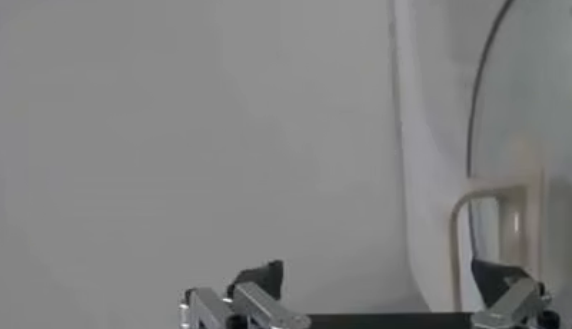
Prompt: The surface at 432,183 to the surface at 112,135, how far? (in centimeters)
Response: 40.8 cm or so.

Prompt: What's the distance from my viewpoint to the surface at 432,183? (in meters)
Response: That's 0.487 m.

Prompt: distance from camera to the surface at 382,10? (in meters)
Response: About 0.597 m from the camera.

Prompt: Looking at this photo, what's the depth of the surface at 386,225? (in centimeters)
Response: About 66.1 cm.

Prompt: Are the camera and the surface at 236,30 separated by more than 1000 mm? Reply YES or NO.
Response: NO

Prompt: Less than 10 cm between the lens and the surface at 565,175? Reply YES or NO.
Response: NO

